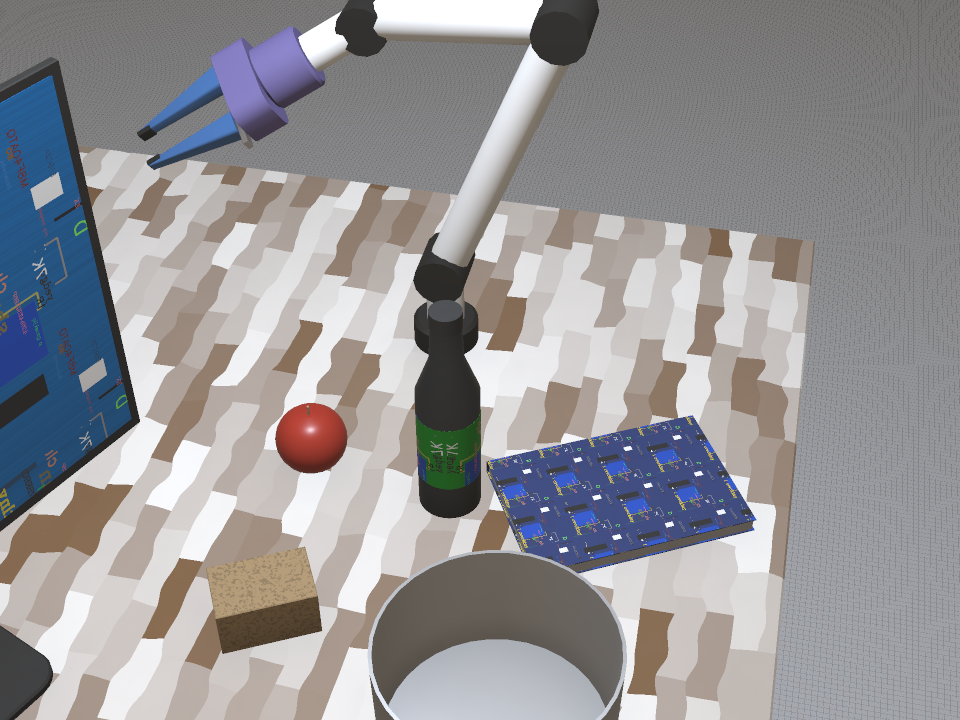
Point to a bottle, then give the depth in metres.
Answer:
(448, 419), 1.259 metres

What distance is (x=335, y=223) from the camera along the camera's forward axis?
1704 millimetres

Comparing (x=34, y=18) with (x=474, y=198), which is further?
(x=34, y=18)

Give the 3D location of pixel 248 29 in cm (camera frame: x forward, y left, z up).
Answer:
(358.4, 58.8, 83.9)

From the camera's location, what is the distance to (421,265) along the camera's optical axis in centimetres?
144.6

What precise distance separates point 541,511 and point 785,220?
1780 millimetres

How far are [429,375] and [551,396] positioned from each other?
0.26m

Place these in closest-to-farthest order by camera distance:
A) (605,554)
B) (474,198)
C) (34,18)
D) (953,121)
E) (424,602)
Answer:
1. (424,602)
2. (605,554)
3. (474,198)
4. (953,121)
5. (34,18)

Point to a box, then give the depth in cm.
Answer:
[264,599], 120.9 cm

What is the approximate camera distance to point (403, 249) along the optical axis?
1664 mm

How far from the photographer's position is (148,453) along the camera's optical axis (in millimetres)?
1412

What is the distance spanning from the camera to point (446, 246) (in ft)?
4.70

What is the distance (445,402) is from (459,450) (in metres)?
0.06

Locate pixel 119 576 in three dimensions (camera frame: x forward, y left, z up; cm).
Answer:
(129.3, 33.0, -19.8)

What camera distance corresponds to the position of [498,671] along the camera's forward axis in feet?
3.96

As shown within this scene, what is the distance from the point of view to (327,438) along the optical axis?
135.2cm

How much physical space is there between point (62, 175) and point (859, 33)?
285.5cm

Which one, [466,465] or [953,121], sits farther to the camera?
[953,121]

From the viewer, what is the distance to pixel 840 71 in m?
3.42
